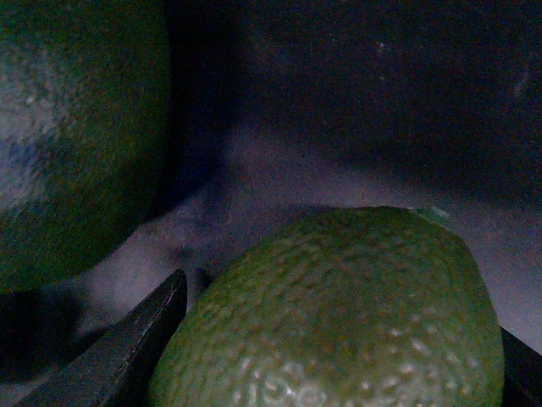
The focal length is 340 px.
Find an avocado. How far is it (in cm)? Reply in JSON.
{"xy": [356, 289], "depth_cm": 5.6}
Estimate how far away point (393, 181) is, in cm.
10.6
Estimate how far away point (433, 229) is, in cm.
6.7
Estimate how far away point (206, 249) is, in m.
0.115
